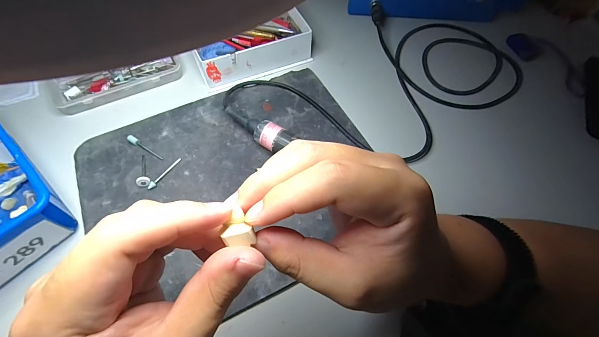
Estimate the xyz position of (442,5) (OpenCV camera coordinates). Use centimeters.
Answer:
(22.1, -25.0, 44.6)

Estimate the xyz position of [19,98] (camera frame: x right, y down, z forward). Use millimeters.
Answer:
(-345, -86, 357)

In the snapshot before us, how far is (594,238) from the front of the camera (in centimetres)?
21.6

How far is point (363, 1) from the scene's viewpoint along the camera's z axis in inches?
17.35

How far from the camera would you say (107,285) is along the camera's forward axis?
4.09 inches

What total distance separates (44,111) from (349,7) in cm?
44.2

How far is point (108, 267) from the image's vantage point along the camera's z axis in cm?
10.3

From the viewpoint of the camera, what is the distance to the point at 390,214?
0.129 metres

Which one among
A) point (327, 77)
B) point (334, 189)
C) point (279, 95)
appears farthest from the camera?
point (327, 77)

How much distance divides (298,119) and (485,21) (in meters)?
0.368

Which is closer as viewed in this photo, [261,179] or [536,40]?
[261,179]

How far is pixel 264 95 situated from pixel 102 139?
192 mm

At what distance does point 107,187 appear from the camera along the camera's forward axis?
298 millimetres

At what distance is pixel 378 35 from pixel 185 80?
275 mm

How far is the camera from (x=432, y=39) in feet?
1.402

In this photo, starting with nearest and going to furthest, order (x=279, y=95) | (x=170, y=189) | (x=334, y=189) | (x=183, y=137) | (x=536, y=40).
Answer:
(x=334, y=189), (x=170, y=189), (x=183, y=137), (x=279, y=95), (x=536, y=40)

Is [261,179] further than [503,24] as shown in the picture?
No

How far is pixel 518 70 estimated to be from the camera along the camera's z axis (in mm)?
412

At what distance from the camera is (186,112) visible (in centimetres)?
35.0

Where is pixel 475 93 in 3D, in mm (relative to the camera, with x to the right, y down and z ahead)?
(230, -98, 379)

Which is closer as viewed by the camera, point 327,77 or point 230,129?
point 230,129

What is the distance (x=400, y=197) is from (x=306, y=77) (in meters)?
0.294

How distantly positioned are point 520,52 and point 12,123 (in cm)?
67.5
